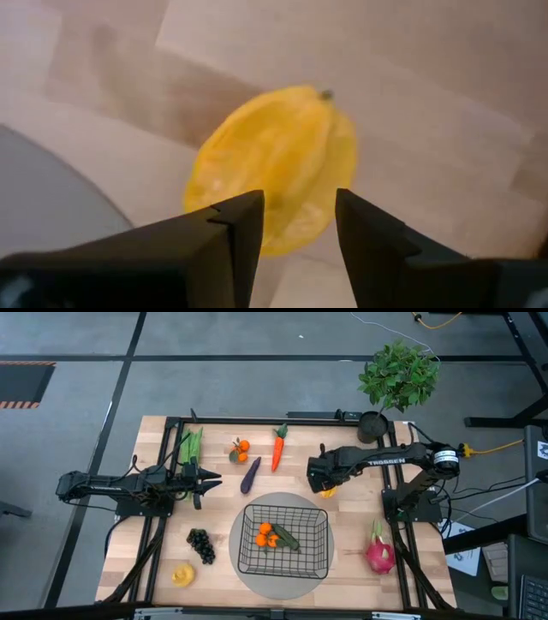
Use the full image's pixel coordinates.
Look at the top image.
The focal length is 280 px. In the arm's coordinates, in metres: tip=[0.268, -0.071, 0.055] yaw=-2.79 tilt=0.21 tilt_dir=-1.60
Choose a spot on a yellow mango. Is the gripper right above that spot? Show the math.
Yellow mango: pixel (274, 167)
Where the gripper would land: (295, 190)
Error right in the picture ≈ -0.009 m
Error up in the picture ≈ 0.010 m
Picture right, in the arm's axes = (cos(yaw), sin(yaw)) = (cos(-2.79), sin(-2.79)) = (-0.939, -0.344)
Picture up, in the arm's axes = (-sin(yaw), cos(yaw)) = (0.344, -0.939)
Move = error right · picture right + error up · picture up = -0.009 · (-0.939, -0.344) + 0.010 · (0.344, -0.939) = (0.012, -0.006) m
Target = tip + move = (0.268, -0.071) + (0.012, -0.006) = (0.280, -0.077) m
Distance to move = √(0.012² + (-0.006)²) = 0.013 m
Lined up (within 0.02 m)? 0.013 < 0.02, so yes
